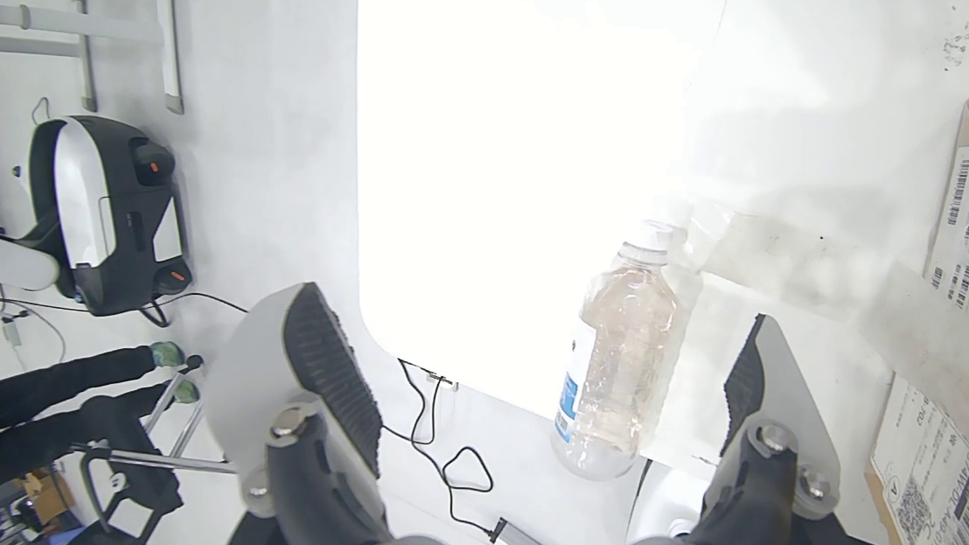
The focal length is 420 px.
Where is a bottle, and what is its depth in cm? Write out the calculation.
Location: (612, 395)
Edge pixels: (593, 479), (651, 221)
Size in pixels = √((651 − 593)² + (479 − 221)²) = 264 px
Physical size ≈ 18.5 cm
Distance = focal length × physical size ÷ size in pixels = 420 × 18.5 ÷ 264 = 29.4 cm
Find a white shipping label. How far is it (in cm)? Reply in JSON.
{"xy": [911, 447], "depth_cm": 21.0}
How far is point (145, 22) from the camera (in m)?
1.319
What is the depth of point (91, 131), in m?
1.237
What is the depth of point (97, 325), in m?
2.017
